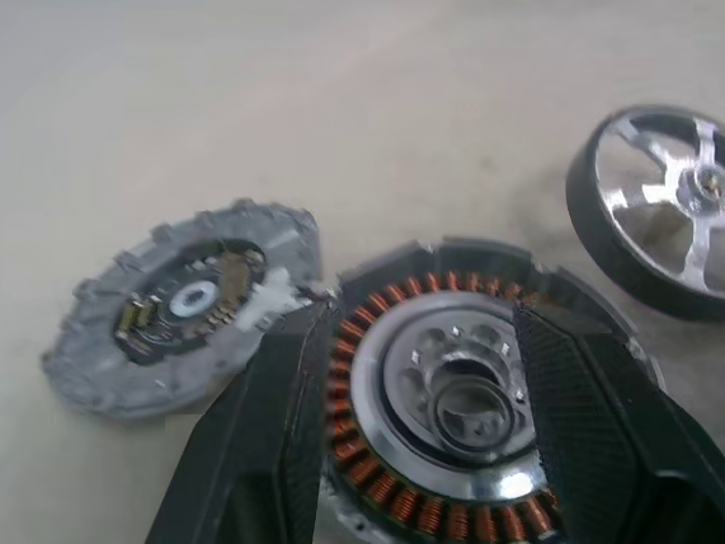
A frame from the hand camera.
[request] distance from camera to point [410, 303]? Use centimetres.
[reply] 13.7 centimetres
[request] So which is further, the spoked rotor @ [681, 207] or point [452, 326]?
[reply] the spoked rotor @ [681, 207]
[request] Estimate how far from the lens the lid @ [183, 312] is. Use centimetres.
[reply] 14.6 centimetres
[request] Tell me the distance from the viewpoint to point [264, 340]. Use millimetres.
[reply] 88 millimetres
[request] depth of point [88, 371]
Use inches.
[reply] 5.4 inches
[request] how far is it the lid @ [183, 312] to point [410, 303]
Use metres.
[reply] 0.065 metres
